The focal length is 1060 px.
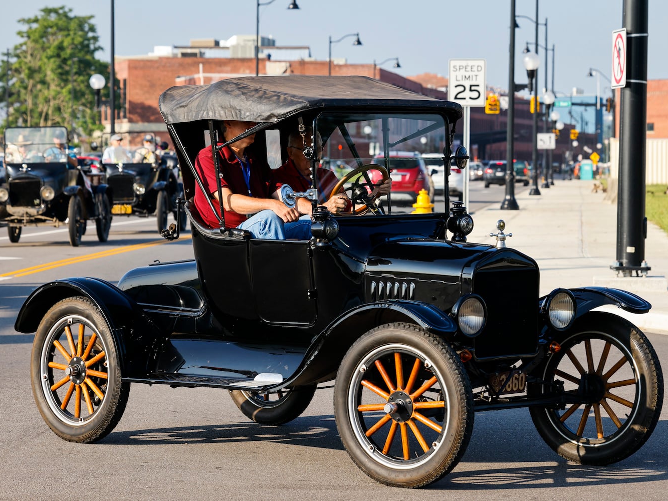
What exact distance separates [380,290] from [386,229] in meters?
0.50

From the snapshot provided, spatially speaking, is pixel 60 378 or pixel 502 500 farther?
pixel 60 378

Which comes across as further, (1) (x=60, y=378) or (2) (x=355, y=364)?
(1) (x=60, y=378)

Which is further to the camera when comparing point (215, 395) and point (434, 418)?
point (215, 395)

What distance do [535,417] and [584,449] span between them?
0.33 meters

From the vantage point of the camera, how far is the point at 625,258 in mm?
12462

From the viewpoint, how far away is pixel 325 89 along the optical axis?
5.80m

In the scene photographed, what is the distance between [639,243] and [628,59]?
2.14 metres

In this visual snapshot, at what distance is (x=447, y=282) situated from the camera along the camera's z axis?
498 centimetres

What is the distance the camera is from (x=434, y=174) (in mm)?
5972

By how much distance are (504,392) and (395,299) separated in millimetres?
702

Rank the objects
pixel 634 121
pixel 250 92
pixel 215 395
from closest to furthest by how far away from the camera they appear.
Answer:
pixel 250 92 → pixel 215 395 → pixel 634 121

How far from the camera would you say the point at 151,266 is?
6.33 m

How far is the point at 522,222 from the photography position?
25.6 m

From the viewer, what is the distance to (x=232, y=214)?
5853 millimetres

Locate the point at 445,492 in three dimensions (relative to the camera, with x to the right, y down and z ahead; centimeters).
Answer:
(50, 110, 482)

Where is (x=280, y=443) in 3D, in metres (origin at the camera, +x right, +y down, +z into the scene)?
(-0.29, 1.06, 5.84)

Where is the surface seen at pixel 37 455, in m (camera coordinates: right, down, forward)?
(-1.54, 1.06, 5.51)

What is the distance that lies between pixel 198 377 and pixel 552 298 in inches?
73.7

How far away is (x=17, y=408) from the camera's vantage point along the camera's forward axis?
21.8 feet

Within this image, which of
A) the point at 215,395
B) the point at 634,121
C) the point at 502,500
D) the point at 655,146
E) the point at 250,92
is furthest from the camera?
the point at 655,146

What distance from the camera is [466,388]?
457cm

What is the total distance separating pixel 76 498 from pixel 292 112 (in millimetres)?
2136
